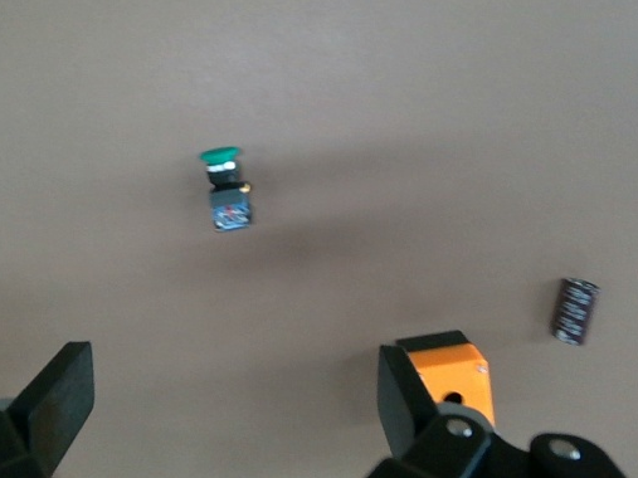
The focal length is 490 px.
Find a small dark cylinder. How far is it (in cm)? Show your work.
Location: (578, 294)
Endpoints: (564, 341), (582, 280)
Size in pixels = sqrt((582 - 564)**2 + (341 - 280)**2) = 64 px
Real size ~ 6.5 cm
Distance from the camera = focal length * real size / size in pixels = 490 * 6.5 / 64 = 49.8 cm
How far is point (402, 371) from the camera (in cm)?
12.8
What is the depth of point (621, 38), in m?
0.464
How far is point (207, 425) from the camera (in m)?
0.537
